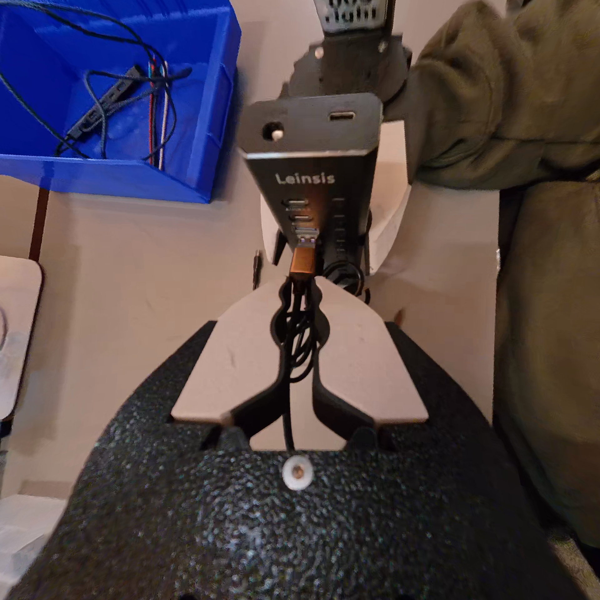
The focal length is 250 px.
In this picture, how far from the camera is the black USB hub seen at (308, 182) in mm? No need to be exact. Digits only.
96
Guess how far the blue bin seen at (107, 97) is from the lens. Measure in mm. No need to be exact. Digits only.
338
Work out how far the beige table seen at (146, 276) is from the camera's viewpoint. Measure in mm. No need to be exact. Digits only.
324
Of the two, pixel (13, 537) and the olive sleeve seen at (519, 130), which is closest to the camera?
olive sleeve seen at (519, 130)
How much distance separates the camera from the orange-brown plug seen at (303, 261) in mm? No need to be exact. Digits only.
132
